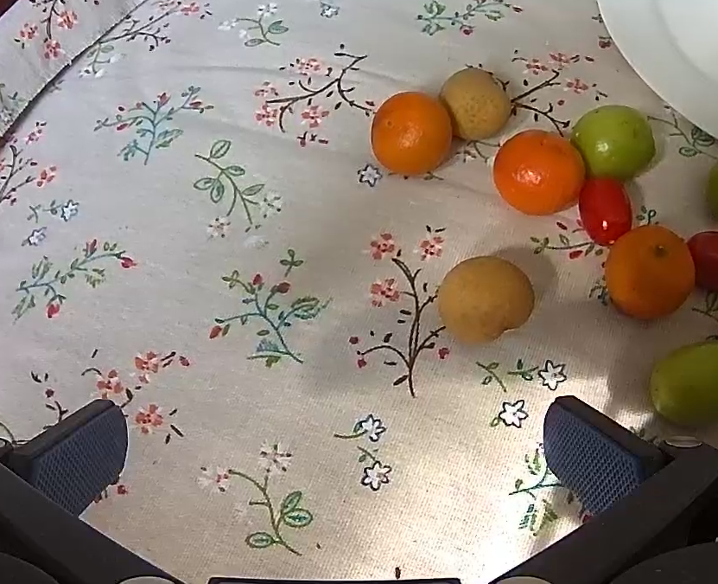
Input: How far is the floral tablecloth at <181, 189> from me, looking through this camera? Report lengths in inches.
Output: 10.0 in.
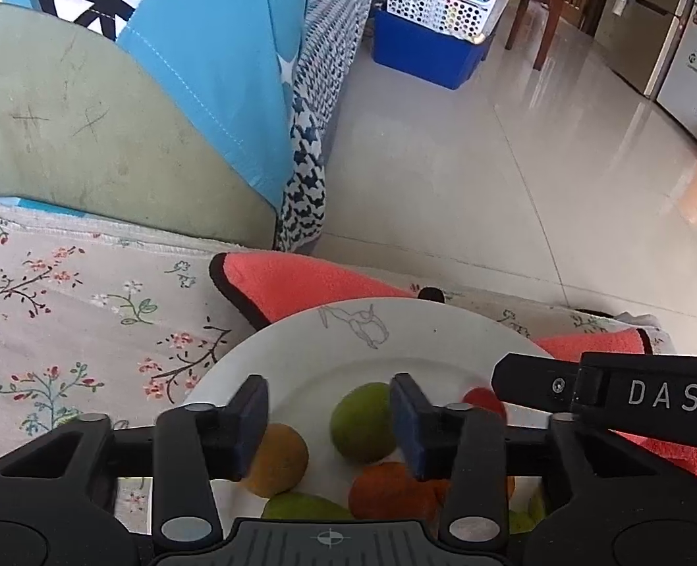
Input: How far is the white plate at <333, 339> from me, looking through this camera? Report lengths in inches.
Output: 8.8 in.
